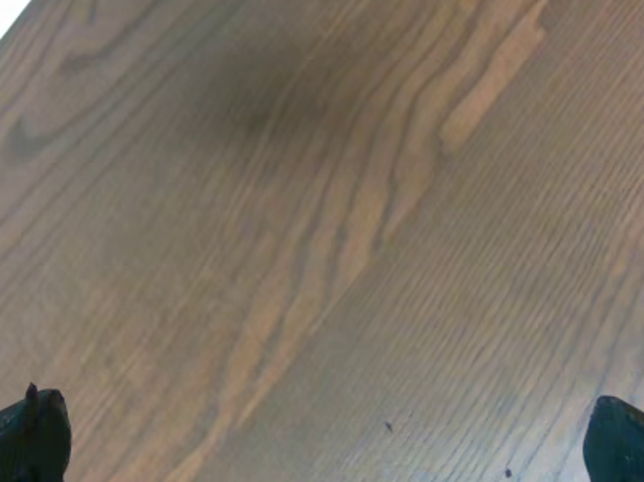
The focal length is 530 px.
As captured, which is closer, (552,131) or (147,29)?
(552,131)

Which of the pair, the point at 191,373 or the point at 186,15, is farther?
the point at 186,15

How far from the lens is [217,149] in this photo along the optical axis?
1.220ft

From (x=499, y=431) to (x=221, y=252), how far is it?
208mm

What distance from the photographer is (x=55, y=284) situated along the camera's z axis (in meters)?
0.381

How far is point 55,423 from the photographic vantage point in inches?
3.60

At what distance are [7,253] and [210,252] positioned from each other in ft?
0.537

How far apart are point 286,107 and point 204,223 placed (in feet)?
0.325

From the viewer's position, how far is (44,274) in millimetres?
384

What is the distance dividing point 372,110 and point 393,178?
5.0 centimetres

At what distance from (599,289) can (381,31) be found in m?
0.219

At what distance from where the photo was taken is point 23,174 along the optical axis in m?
0.402

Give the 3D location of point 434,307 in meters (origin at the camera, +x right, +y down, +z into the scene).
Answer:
(0.070, 0.041, 0.324)

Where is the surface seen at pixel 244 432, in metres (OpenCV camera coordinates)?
(-0.050, 0.123, 0.335)

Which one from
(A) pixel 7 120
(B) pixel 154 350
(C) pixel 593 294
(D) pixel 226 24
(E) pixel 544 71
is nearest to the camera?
(C) pixel 593 294

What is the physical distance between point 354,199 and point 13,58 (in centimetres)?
30.5

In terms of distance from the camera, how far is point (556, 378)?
0.303m

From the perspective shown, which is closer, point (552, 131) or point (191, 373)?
point (552, 131)

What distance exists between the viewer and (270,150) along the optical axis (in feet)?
1.192

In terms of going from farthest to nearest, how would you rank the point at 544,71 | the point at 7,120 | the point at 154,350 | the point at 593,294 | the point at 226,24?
the point at 7,120, the point at 226,24, the point at 154,350, the point at 544,71, the point at 593,294

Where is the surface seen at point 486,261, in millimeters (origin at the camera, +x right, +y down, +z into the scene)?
(101, 13, 322)

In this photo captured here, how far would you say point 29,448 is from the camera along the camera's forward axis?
0.083 m

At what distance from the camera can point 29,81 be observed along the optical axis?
1.361ft
